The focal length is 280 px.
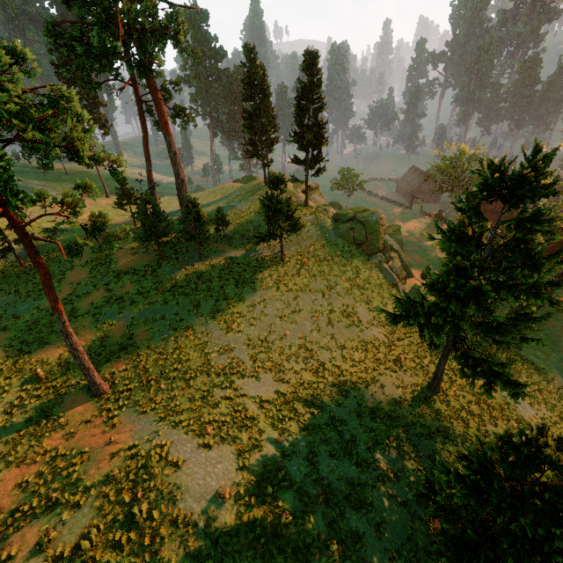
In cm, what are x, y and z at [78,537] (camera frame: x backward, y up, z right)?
(-916, -832, -660)

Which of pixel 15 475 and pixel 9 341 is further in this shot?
pixel 9 341

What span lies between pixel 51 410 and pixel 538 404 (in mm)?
36172

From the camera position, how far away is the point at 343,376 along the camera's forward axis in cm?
2077

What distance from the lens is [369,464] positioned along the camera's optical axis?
1396 centimetres

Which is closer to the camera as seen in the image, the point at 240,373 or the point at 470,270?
the point at 470,270

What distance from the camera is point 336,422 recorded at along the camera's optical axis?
15.8 m

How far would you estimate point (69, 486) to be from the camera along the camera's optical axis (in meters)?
11.3

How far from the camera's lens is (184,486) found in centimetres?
1055

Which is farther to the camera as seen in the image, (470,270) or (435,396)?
(435,396)

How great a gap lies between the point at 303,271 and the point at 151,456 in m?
20.2

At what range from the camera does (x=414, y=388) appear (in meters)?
21.2

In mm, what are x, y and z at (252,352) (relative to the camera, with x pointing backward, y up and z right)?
(-20391, -5130, -2071)

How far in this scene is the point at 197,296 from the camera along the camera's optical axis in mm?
23141

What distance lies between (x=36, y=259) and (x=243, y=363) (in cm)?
1265

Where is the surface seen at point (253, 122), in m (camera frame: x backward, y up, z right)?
(-37.12, 20.94, -3.65)

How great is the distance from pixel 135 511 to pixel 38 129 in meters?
14.5

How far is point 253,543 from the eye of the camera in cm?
965

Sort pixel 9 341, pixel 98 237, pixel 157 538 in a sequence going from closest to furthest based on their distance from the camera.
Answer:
1. pixel 157 538
2. pixel 9 341
3. pixel 98 237

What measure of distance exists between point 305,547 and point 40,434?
47.8ft

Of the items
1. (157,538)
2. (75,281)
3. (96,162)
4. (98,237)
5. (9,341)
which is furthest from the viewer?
(98,237)

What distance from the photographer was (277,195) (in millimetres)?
25125

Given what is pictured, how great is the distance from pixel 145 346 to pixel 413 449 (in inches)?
721
